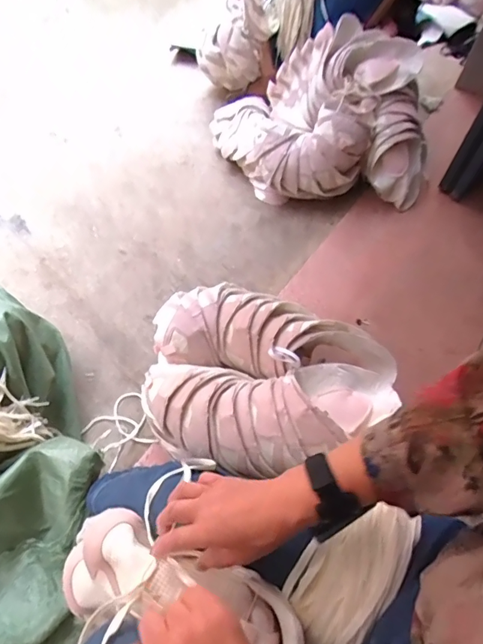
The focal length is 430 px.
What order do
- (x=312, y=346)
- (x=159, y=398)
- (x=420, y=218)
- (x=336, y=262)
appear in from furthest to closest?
(x=420, y=218)
(x=336, y=262)
(x=312, y=346)
(x=159, y=398)

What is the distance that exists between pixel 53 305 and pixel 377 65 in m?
1.192

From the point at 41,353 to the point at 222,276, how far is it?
0.540 metres

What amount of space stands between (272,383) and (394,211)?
926 millimetres

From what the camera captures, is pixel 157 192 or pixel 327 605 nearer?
pixel 327 605

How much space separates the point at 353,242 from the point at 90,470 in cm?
97.9

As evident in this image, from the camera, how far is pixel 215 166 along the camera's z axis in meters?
1.549

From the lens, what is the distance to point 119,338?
1.114 m

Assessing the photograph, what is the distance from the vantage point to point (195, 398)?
2.377 feet

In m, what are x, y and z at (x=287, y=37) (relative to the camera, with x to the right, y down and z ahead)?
(0.165, -1.015, 1.556)

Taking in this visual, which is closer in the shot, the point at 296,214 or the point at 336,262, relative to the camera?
the point at 336,262

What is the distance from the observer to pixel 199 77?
1.876 meters

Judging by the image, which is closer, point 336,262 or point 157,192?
point 336,262

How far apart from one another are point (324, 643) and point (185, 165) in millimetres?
1467

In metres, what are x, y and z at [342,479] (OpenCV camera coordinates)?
(0.085, 0.133, 0.362)

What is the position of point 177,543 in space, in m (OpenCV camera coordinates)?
(-0.059, 0.203, 0.389)

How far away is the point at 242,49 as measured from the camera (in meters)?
1.563

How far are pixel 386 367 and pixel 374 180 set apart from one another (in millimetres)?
762

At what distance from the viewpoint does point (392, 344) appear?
113.5 centimetres

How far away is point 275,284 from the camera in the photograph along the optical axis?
1.224m

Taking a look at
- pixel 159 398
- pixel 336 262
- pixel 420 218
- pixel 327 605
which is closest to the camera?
pixel 327 605

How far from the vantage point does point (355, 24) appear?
1.331 m

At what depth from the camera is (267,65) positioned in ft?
5.486
